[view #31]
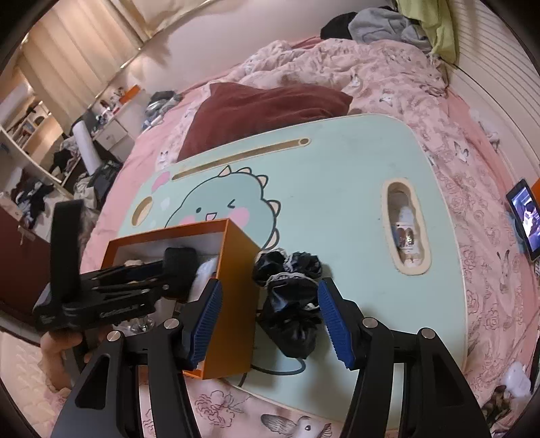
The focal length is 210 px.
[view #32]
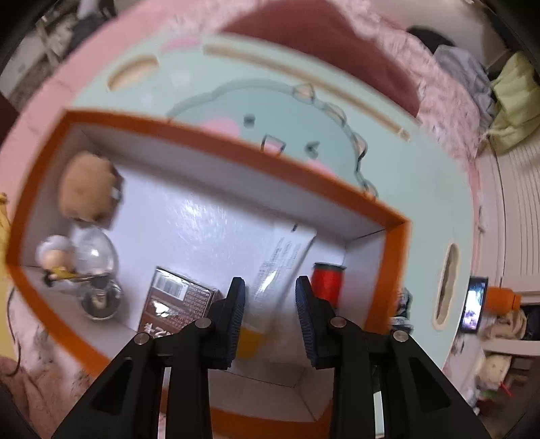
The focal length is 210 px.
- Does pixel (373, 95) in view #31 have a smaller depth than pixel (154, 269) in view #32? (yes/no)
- no
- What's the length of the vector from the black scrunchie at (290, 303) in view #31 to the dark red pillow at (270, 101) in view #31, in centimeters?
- 34.2 cm
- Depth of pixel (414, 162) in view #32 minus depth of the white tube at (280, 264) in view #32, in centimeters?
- 4.4 cm
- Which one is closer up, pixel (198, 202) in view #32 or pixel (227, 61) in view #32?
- pixel (198, 202) in view #32
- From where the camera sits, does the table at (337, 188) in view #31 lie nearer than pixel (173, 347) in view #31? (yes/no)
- no
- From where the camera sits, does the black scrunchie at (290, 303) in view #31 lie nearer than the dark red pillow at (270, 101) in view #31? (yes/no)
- yes
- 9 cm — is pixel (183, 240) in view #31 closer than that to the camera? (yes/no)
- no
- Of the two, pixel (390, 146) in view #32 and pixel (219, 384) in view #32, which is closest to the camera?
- pixel (219, 384) in view #32
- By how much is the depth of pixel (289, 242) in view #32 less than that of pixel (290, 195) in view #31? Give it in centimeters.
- 10.5 cm
